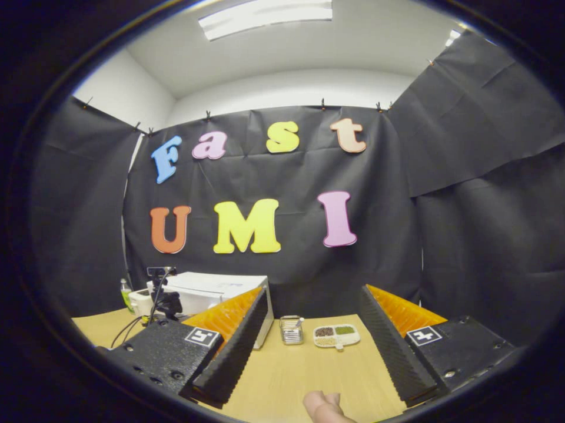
Operator: Is the microwave at (210, 287) less than 25 centimetres from the camera?
Robot: No.
Operator: For the point at (376, 213) and the metal basket at (291, 331), which is farther from the camera?
Robot: Farther: the point at (376, 213)
Operator: What depth would a depth sensor at the camera report for the point at (309, 130)? In centimetres, please. Round it.
Robot: That's 104 centimetres.
